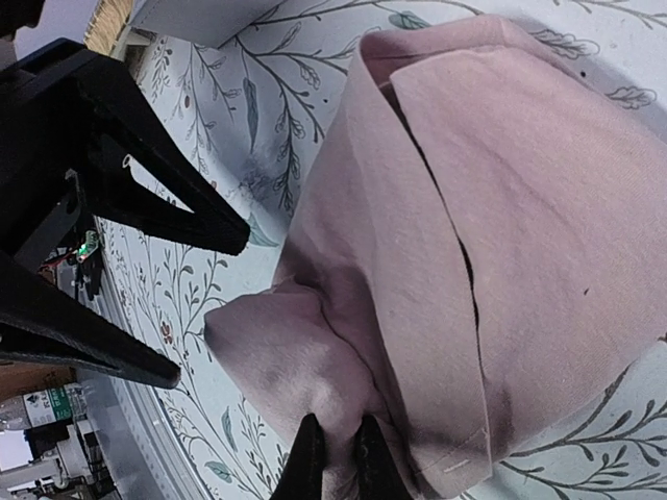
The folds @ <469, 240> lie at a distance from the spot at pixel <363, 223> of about 34 millimeters.
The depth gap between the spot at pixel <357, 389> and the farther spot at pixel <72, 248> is 251 millimeters.
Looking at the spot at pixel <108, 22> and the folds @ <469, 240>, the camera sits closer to the folds @ <469, 240>.
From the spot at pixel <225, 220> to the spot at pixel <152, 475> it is 335 millimeters.
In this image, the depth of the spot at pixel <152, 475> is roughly 280 millimeters.
